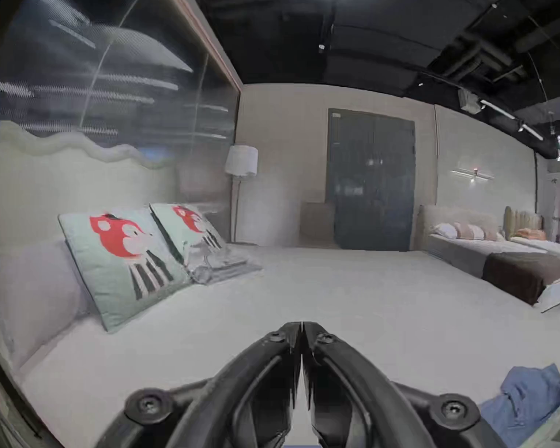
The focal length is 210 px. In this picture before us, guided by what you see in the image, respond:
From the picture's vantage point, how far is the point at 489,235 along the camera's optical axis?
209.2cm

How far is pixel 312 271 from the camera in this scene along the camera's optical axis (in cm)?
96.1

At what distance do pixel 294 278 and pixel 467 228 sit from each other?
3.002m

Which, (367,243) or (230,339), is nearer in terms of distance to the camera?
(230,339)

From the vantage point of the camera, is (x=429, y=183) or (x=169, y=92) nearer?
(x=169, y=92)

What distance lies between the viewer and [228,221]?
9.573 feet

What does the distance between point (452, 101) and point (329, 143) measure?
267.2 centimetres

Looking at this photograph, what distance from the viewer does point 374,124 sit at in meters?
2.749

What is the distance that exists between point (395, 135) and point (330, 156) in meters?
1.134

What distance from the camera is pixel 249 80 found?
2912 mm

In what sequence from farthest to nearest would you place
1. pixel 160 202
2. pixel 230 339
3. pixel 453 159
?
pixel 453 159, pixel 160 202, pixel 230 339

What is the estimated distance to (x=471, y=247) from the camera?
5.234 feet

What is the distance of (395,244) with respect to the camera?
289.8cm

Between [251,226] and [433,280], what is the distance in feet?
8.448

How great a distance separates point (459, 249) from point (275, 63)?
3.837 m

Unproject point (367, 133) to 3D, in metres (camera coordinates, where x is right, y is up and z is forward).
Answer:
(1.283, 1.402, 2.781)

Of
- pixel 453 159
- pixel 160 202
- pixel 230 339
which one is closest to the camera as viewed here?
pixel 230 339

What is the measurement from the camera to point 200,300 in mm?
629

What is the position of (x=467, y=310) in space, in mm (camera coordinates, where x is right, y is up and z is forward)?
(640, -295, 473)

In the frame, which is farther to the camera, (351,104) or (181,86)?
(351,104)

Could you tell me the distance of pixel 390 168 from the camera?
9.158 feet

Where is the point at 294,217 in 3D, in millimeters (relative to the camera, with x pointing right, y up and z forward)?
(216, 91, 3009)

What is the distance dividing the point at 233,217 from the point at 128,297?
2644 millimetres
